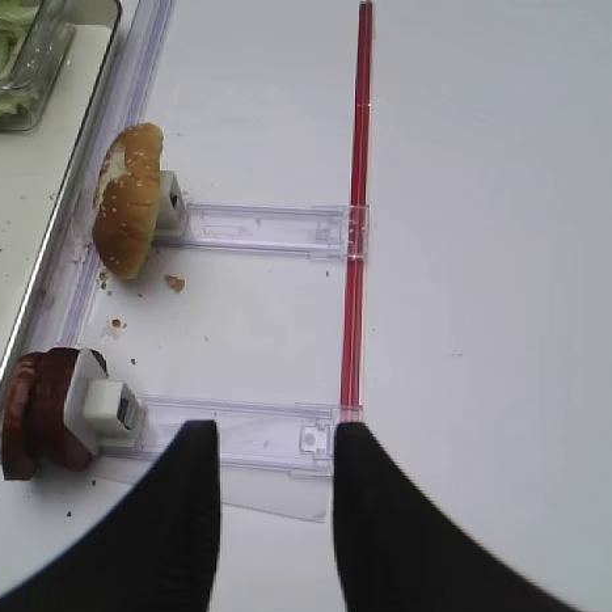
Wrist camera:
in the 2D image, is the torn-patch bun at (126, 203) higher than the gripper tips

Yes

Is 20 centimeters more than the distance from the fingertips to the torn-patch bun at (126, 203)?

No

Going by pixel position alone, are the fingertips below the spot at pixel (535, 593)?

No

